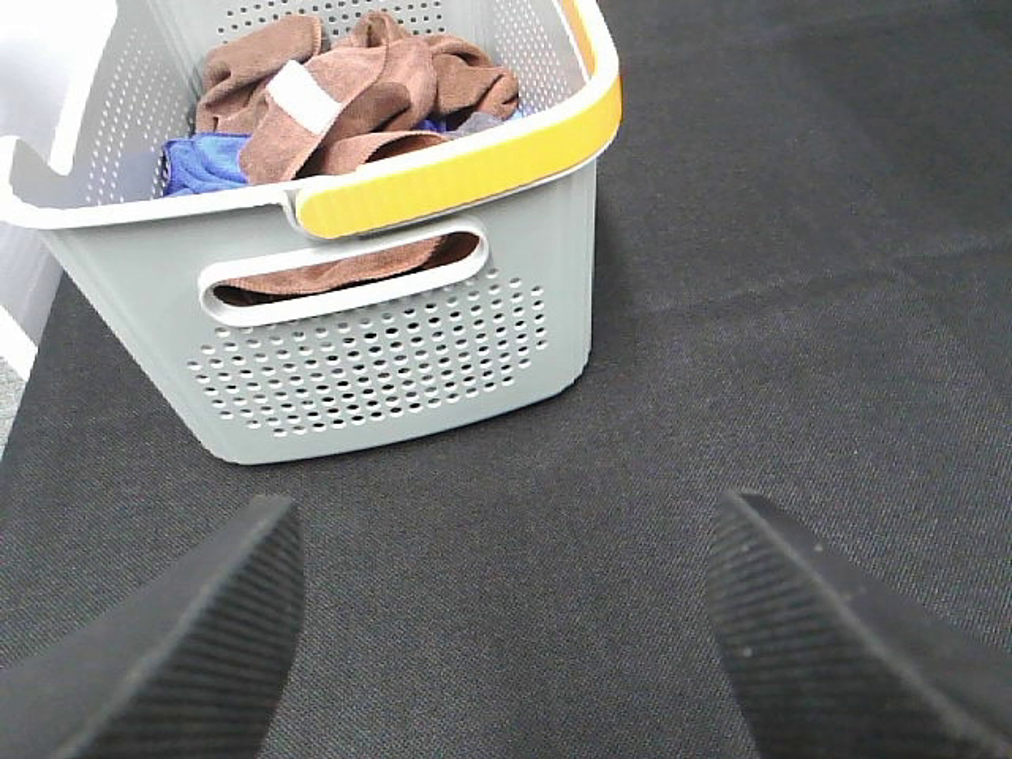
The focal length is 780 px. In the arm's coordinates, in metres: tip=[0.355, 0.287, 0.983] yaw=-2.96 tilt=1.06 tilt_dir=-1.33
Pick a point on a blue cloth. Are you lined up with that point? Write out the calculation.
Blue cloth: pixel (198, 158)
Where the gripper would land if lowered straight down: below the picture
Offset right in the picture ~ -0.205 m
Offset up in the picture ~ 0.355 m
Picture right, in the arm's axes = (cos(yaw), sin(yaw)) = (cos(-2.96), sin(-2.96)) = (-0.984, -0.181)
Picture up, in the arm's axes = (-sin(yaw), cos(yaw)) = (0.181, -0.984)
Move = offset right * picture right + offset up * picture up = -0.205 * (-0.984, -0.181) + 0.355 * (0.181, -0.984) = (0.266, -0.312) m
New position = tip + move = (0.355, 0.287) + (0.266, -0.312) = (0.621, -0.025) m
Length of the move = sqrt(0.266**2 + (-0.312)**2) = 0.410 m
Lined up (within 0.02 m)? 0.410 >= 0.02, so no
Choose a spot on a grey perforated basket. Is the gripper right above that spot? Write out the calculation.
Grey perforated basket: pixel (394, 354)
Where the gripper would land if lowered straight down: below the picture
Offset right in the picture ~ -0.068 m
Offset up in the picture ~ 0.189 m
Picture right, in the arm's axes = (cos(yaw), sin(yaw)) = (cos(-2.96), sin(-2.96)) = (-0.984, -0.181)
Picture up, in the arm's axes = (-sin(yaw), cos(yaw)) = (0.181, -0.984)
Move = offset right * picture right + offset up * picture up = -0.068 * (-0.984, -0.181) + 0.189 * (0.181, -0.984) = (0.101, -0.174) m
New position = tip + move = (0.355, 0.287) + (0.101, -0.174) = (0.456, 0.113) m
Length of the move = sqrt(0.101**2 + (-0.174)**2) = 0.201 m
Lined up (within 0.02 m)? 0.201 >= 0.02, so no
